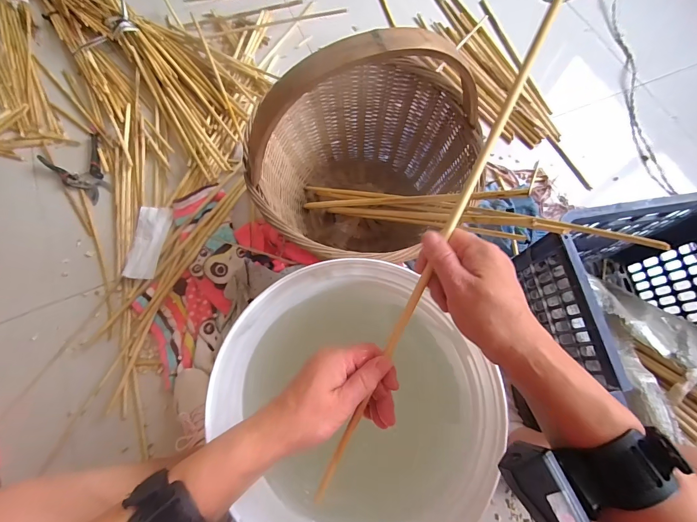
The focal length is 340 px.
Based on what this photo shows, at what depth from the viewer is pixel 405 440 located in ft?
1.516

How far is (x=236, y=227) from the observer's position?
31.68 inches

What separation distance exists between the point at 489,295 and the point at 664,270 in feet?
2.234

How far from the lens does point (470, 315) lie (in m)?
0.247

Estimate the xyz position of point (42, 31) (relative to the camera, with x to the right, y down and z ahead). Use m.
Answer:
(-0.924, -0.693, 1.030)

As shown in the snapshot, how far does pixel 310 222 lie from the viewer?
79.5 centimetres

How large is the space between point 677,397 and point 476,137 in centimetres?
48.4

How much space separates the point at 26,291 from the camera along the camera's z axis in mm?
779

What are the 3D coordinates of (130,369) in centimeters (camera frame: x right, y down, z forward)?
(-45.7, 22.8, 71.6)

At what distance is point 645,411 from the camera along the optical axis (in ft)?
1.492

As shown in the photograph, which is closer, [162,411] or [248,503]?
[248,503]

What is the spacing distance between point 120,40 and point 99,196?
48.8cm

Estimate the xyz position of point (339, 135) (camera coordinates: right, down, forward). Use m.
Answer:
(-0.021, -0.297, 0.806)

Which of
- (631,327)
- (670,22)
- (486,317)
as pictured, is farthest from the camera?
(670,22)

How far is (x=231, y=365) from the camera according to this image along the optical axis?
0.390 m

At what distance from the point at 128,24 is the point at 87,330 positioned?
860mm

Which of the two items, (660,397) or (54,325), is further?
(54,325)

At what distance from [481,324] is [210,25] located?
1.230 m

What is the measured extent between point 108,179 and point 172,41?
1.490ft

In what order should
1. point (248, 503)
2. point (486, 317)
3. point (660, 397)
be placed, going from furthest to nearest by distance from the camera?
point (660, 397)
point (248, 503)
point (486, 317)

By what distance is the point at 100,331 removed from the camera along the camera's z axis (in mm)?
744

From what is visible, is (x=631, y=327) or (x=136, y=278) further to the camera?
(x=136, y=278)

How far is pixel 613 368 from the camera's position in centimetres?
43.3
